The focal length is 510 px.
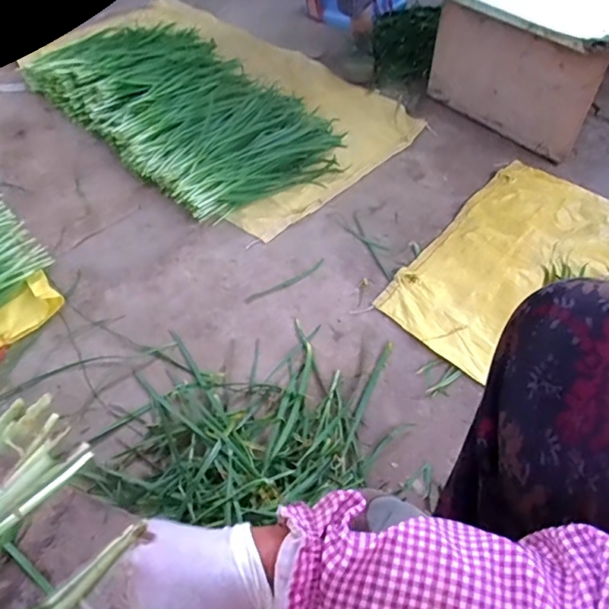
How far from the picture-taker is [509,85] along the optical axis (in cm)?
109.1

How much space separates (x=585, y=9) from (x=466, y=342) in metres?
0.667

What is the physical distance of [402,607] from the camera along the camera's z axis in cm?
28.2

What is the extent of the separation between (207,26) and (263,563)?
4.795 ft

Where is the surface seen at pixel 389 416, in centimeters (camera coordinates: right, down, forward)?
(12.8, 16.9, 77.4)

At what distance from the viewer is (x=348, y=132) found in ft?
3.825

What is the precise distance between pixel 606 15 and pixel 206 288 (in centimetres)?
87.3

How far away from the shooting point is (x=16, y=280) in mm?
876

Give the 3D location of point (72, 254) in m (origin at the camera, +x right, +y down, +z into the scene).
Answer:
(-0.424, -0.091, 0.940)

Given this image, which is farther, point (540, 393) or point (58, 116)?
point (58, 116)

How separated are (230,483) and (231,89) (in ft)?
2.924

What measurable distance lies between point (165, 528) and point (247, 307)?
59.4 cm

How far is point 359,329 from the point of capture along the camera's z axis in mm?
878

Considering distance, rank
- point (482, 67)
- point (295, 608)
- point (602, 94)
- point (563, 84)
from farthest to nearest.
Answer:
point (602, 94) → point (482, 67) → point (563, 84) → point (295, 608)

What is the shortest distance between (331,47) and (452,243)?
0.762m

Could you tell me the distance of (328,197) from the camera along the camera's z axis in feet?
3.469

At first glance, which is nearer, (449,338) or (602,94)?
(449,338)

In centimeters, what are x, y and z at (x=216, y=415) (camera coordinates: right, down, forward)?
(-12.8, 16.2, 74.9)

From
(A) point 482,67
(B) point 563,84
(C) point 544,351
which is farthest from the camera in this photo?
(A) point 482,67

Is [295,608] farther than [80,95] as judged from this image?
No

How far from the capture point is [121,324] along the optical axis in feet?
2.810

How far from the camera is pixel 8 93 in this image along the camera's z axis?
1.237 metres

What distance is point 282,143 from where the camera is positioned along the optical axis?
1073 millimetres
